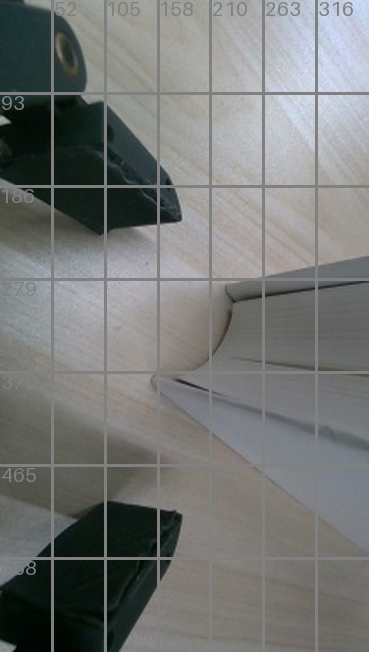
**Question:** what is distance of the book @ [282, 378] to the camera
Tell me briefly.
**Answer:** Depth: 0.086 meters.

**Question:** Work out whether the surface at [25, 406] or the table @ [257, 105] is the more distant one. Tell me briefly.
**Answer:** The table @ [257, 105] is farther.

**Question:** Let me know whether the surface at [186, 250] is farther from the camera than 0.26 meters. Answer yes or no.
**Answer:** no

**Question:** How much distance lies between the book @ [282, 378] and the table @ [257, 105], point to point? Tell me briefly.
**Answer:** I get 0.105 meters.

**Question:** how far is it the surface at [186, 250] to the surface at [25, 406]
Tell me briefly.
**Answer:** Roughly 0.067 meters.

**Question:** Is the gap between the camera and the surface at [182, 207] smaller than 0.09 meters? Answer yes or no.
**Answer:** no

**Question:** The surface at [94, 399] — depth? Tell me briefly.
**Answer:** 0.103 meters, roughly.

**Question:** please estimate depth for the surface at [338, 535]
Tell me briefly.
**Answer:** Somewhere near 0.151 meters.

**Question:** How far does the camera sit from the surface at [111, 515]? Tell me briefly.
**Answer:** 0.085 meters, roughly.

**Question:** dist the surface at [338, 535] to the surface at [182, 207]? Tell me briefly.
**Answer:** Roughly 0.148 meters.

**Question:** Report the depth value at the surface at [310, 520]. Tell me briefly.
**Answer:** Maybe 0.143 meters.

